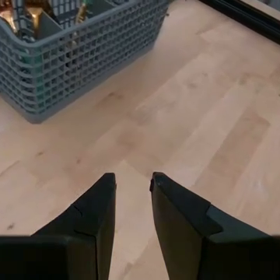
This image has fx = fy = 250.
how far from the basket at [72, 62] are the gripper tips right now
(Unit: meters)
0.258 m from the fingertips.
